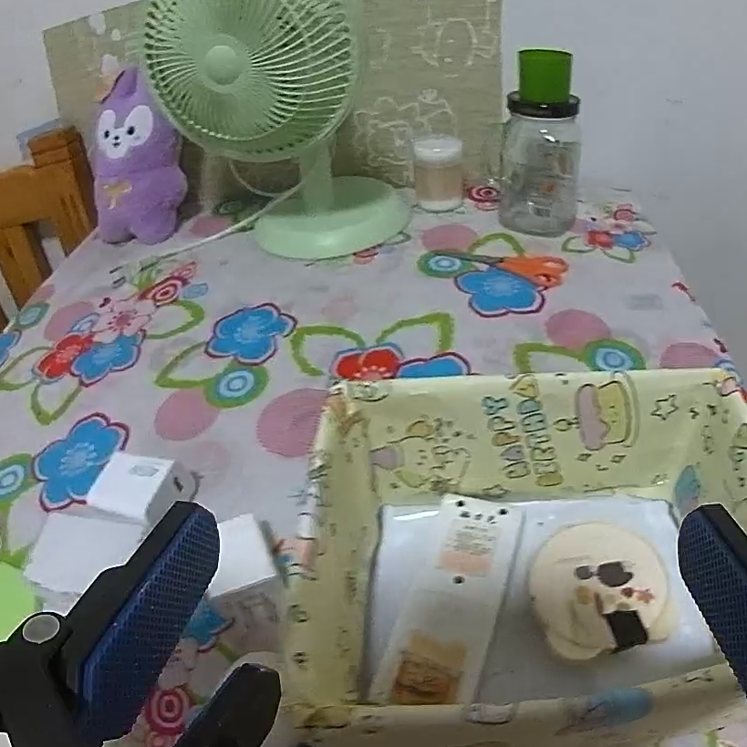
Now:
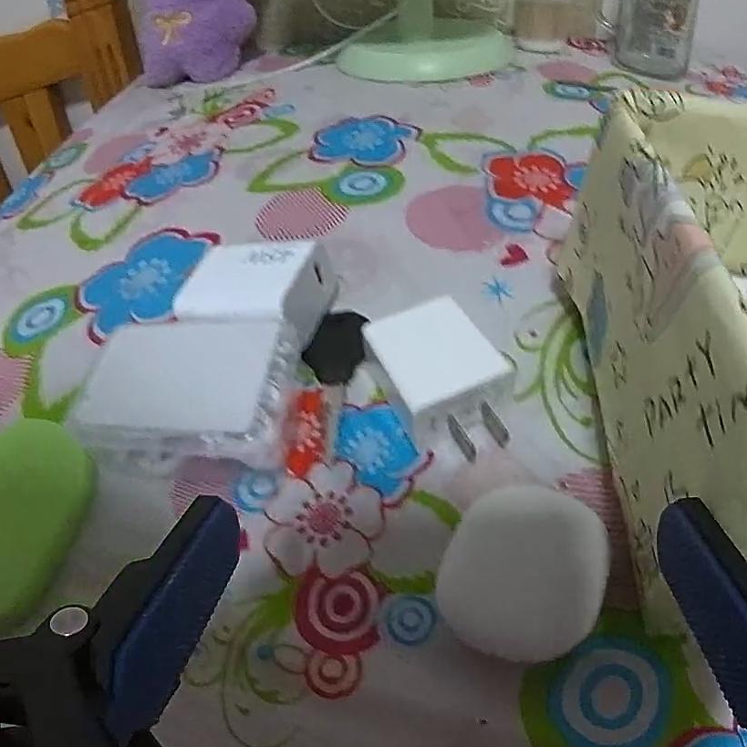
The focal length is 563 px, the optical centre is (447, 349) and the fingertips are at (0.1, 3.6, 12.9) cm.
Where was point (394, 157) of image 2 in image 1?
[266, 355]
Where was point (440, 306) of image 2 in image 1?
[246, 521]
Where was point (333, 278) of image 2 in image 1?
[194, 480]
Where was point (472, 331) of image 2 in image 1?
[260, 545]
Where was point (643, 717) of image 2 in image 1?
out of view
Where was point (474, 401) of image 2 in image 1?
[255, 592]
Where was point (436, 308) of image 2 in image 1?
[243, 522]
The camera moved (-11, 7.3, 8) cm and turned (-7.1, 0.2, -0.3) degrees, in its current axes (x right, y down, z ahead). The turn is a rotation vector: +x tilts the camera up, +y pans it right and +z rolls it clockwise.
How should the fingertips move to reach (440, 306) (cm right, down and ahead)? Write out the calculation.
In image 1: (246, 521)
Lens distortion: too large to triangulate
Estimated depth ≈ 20.9 cm
Right of the camera = (x − centre x) × depth ÷ focal length = (440 − 447) × 20.9 ÷ 563 = -0.3 cm
Down from the camera = (y − centre y) × depth ÷ focal length = (306 − 349) × 20.9 ÷ 563 = -1.6 cm
From the fingertips = (right, down, depth) − fingertips = (-0.3, -1.6, 20.9) − (0.1, 3.6, 12.9) = (-0.4, -5.2, 8.0) cm
Between the fingers? no
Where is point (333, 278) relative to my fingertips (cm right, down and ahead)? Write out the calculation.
In image 1: (194, 480)
Lens distortion: too large to triangulate
Estimated depth ≈ 24.5 cm
Right of the camera ≈ -5.1 cm
Down from the camera ≈ -3.2 cm
From the fingertips = (right, down, depth) − fingertips = (-5.1, -3.2, 24.5) − (0.1, 3.6, 12.9) = (-5.2, -6.8, 11.6) cm
Between the fingers? no
